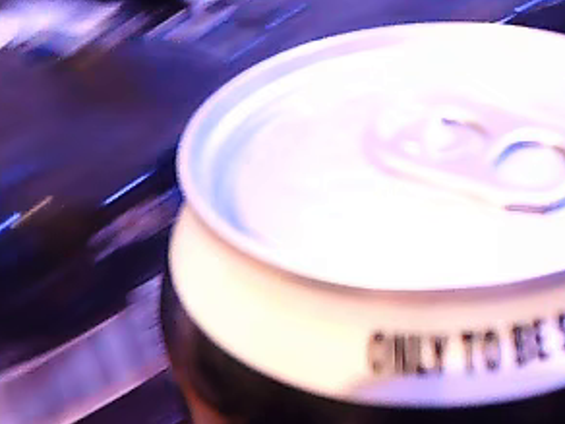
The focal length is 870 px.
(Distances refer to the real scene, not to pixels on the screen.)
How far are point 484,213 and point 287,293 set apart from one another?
20mm

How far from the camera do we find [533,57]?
0.103 metres

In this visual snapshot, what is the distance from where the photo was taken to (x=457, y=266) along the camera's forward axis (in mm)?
77

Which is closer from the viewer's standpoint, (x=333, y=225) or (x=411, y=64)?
(x=333, y=225)

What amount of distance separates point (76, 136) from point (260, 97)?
24.7cm

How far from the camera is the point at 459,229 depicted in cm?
8.1

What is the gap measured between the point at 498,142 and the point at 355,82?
21 millimetres

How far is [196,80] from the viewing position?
36.4 cm

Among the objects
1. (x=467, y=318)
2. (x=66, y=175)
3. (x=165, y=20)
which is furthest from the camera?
(x=165, y=20)

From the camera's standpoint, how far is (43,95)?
36.5 centimetres

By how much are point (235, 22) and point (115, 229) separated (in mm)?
142

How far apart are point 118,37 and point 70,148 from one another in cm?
7.3

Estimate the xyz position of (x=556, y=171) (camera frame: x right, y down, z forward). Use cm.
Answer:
(2.8, -0.4, 8.6)

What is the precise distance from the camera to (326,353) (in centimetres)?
7.8

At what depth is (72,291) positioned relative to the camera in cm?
31.1

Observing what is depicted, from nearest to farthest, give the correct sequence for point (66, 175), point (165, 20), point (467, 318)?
point (467, 318) → point (66, 175) → point (165, 20)

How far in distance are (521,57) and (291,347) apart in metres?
0.048

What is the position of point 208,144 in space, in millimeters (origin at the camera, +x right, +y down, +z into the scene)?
(-8, -7, 96)

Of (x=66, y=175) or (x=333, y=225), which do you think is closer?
(x=333, y=225)

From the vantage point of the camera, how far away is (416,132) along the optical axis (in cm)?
9.4

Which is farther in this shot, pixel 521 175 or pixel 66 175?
pixel 66 175

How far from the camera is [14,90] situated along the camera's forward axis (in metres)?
0.369

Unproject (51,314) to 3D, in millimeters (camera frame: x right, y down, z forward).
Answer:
(-77, 35, 309)
